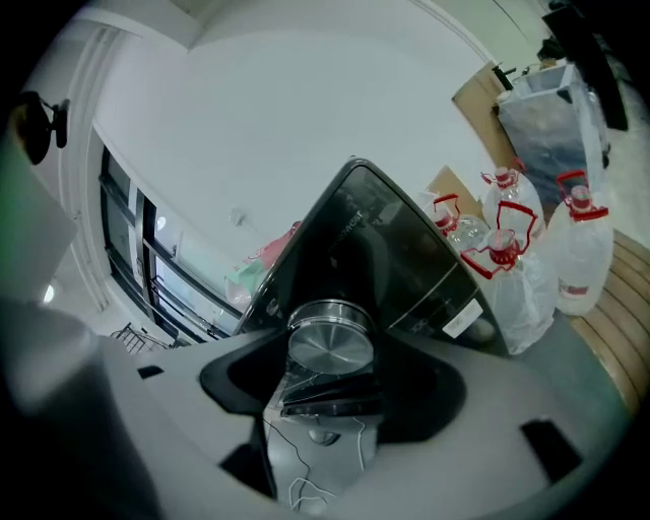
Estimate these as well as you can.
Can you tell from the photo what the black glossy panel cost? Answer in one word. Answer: No
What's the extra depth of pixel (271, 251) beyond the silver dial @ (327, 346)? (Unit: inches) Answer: 9.0 inches
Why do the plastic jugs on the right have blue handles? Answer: The handles on those jugs are red, not blue.
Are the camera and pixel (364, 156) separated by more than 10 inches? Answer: yes
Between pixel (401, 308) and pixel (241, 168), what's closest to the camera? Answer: pixel (401, 308)
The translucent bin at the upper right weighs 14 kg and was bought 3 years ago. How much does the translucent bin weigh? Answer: The translucent bin weighs 14 kg.
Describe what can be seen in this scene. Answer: A wide-angle view shows a gripper with black jaws around a round silver metal object, in front of a glossy black panel. Several clear plastic jugs and a translucent bin stand to the right, near pieces of brown board. Behind them is a plain white wall, with a dark-framed glass area on the left.
